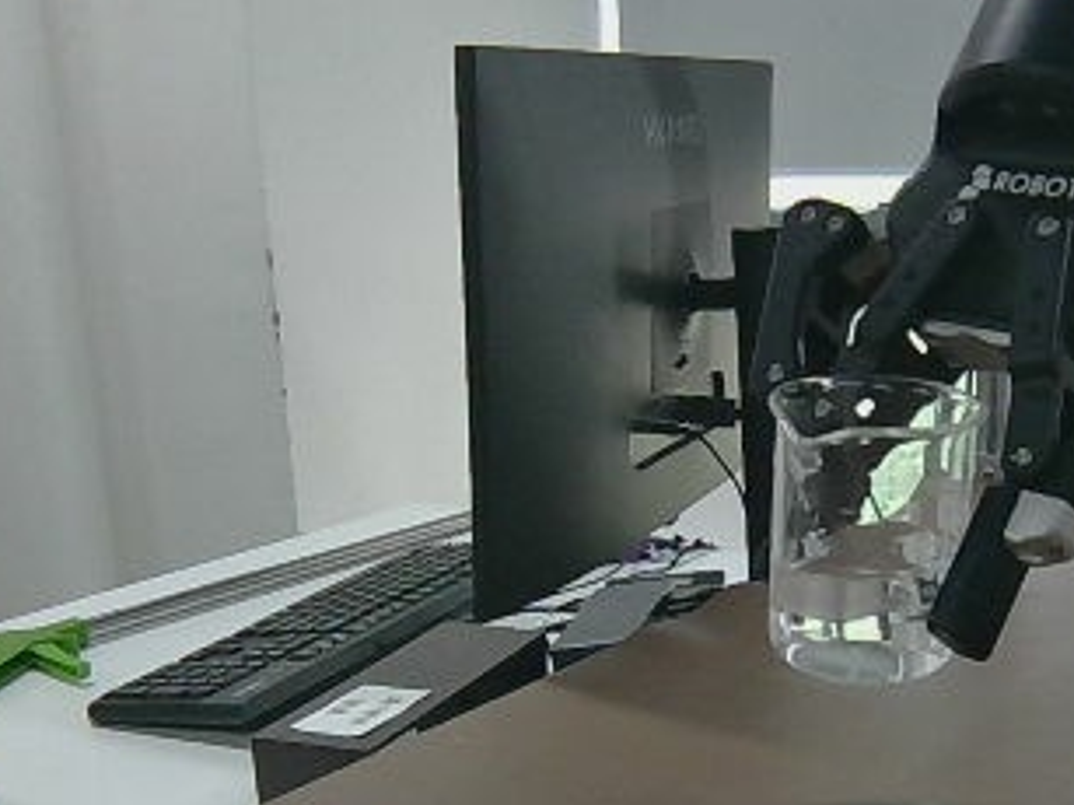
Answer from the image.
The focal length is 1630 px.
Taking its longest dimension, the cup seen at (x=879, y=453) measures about 2.6 in.
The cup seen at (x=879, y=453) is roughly 1.7 in across.
